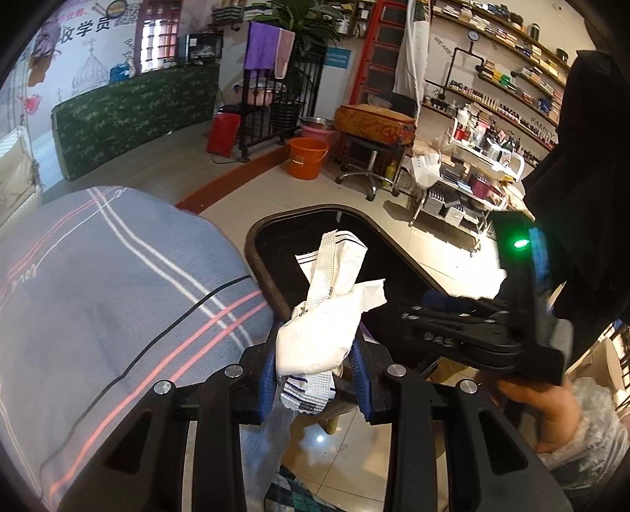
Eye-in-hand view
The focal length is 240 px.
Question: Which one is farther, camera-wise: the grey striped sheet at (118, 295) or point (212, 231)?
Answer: point (212, 231)

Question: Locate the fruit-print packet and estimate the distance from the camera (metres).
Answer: fruit-print packet not found

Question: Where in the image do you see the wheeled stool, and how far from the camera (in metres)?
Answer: (372, 165), 1.7 meters

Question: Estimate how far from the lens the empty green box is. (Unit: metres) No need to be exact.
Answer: no empty green box in view

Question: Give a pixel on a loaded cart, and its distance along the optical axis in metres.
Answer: (473, 177), 1.2 meters

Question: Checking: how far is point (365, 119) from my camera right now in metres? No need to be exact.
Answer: 1.3 meters

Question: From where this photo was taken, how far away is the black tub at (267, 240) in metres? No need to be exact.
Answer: 0.4 meters

